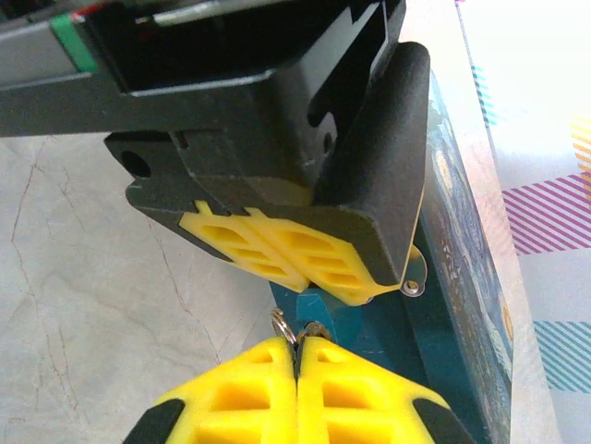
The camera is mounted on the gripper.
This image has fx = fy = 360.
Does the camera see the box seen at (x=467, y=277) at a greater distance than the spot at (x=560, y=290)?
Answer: no
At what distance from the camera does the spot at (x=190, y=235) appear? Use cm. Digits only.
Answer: 7.9
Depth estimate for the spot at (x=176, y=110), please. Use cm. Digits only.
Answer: 4.2
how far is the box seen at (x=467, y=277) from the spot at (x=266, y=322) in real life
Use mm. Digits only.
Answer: 104
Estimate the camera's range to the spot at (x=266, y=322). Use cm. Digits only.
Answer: 19.8
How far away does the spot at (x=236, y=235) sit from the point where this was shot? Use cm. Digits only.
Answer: 7.3
